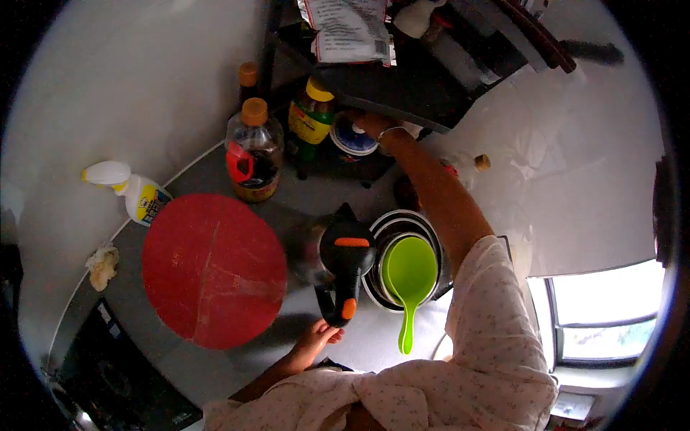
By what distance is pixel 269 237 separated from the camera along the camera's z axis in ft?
1.253

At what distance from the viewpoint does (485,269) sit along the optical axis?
0.674 ft

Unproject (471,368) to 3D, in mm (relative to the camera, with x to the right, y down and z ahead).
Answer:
(136, 156, 148)

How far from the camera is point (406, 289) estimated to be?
534 millimetres

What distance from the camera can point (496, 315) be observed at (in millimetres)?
166

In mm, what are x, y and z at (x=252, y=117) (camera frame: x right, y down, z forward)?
(-107, -123, 255)

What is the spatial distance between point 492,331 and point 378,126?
357mm

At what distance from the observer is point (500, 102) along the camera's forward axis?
0.650m

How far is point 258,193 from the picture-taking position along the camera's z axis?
1.432 feet

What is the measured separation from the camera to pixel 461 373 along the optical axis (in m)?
0.152

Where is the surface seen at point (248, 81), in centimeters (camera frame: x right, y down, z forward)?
(-15.5, -23.2, 32.4)

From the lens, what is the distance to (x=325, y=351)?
1.625ft

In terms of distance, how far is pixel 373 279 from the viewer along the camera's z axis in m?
0.497
